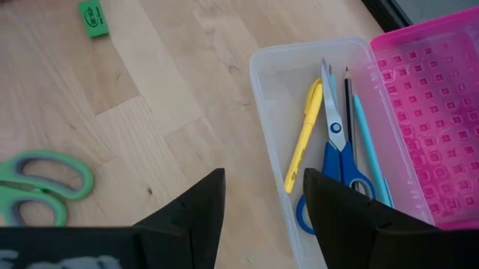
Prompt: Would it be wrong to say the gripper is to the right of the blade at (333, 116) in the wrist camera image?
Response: yes

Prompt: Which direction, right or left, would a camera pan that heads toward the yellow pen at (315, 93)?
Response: right

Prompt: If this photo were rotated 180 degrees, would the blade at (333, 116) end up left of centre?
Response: yes

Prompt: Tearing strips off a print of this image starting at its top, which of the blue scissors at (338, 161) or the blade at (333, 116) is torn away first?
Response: the blade

